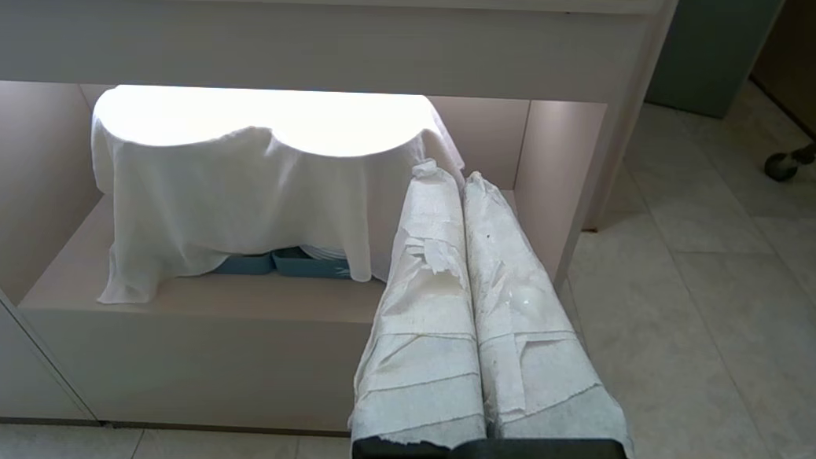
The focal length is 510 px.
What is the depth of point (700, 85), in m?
2.047
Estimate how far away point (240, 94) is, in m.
0.792
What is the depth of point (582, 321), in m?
1.306
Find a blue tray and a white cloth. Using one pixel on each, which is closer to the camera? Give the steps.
Blue tray: at (254, 265), depth ≈ 86.4 cm
White cloth: at (244, 170), depth ≈ 75.5 cm
Comparison: 75.5 < 86.4
Answer: white cloth
